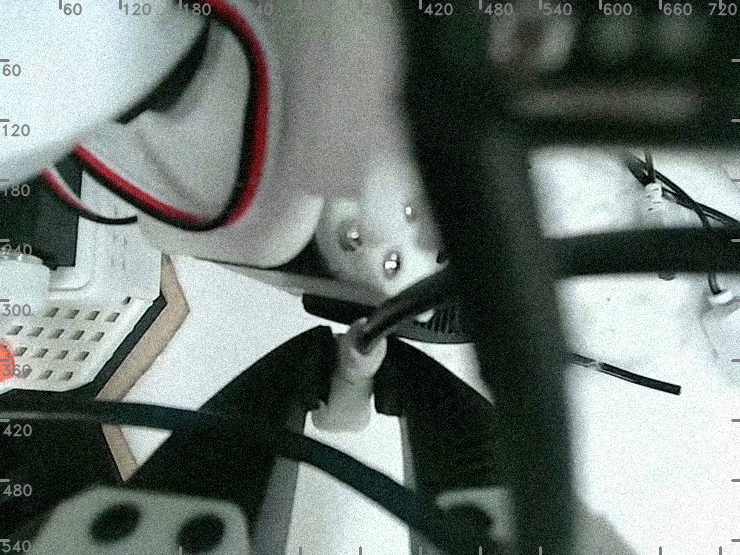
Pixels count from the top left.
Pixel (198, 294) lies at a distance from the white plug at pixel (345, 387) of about 154 mm.
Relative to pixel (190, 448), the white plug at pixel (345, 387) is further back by 35 mm.
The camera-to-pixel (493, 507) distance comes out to 78 mm.
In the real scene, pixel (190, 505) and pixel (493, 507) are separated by 44 mm, point to point.
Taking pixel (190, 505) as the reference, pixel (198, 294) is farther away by 184 mm.
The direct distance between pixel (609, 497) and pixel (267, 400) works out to 228 mm.
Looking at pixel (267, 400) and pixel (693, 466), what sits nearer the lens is pixel (267, 400).
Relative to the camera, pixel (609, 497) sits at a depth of 262 mm.
